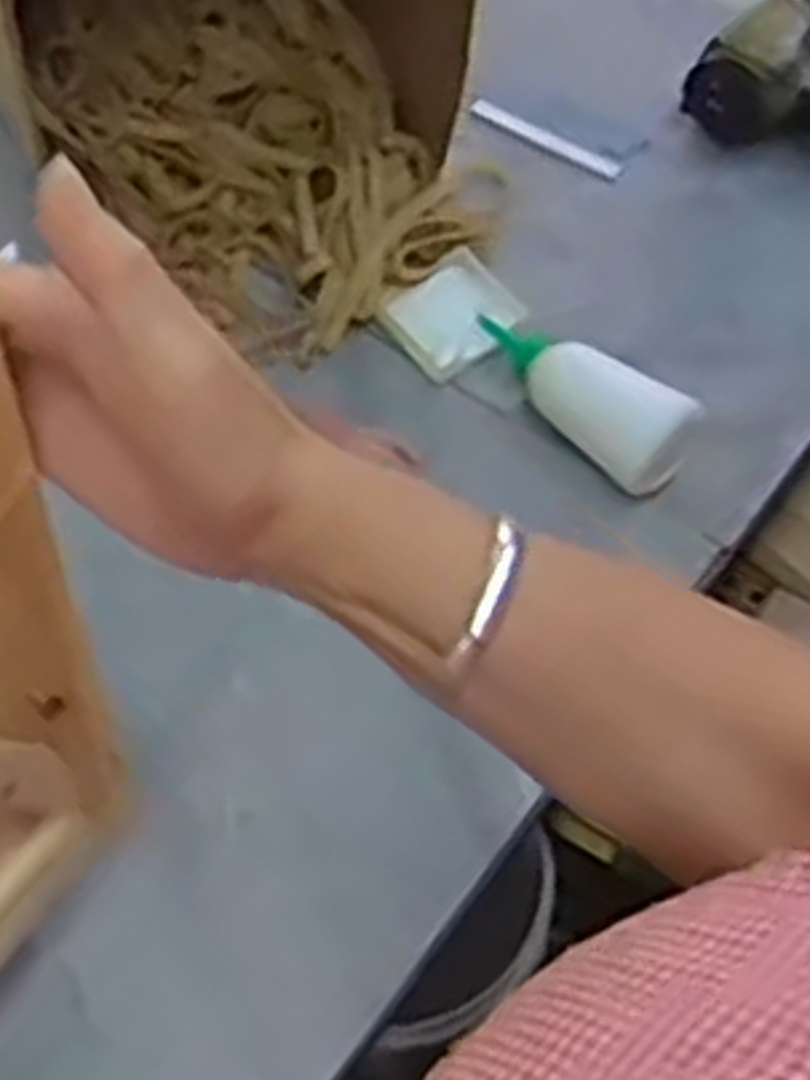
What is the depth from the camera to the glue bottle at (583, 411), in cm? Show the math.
Opposite edges: (478, 321), (692, 432)
True size parallel to the image plane ≈ 14.6 cm
Size in the image = √((692 - 478)² + (432 - 321)²) = 241 px
Focal length ≈ 1520 px
Distance from the camera = focal length · true size / size in the image = 1520 · 14.6 / 241 = 92.1 cm
